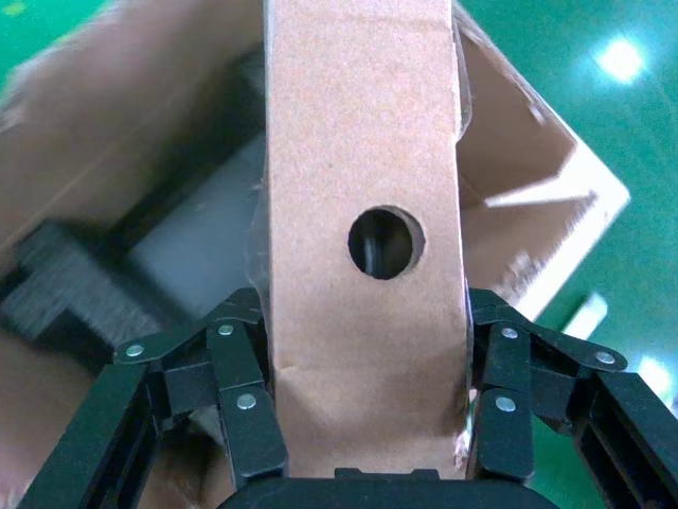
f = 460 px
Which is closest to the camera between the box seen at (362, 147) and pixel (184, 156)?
The box seen at (362, 147)

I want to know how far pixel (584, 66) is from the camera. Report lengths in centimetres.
57.6 centimetres

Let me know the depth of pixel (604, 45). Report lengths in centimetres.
57.9 centimetres

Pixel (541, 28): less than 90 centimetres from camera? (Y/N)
Y

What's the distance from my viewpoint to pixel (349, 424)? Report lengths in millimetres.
113 millimetres

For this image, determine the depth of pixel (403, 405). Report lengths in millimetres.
115 millimetres

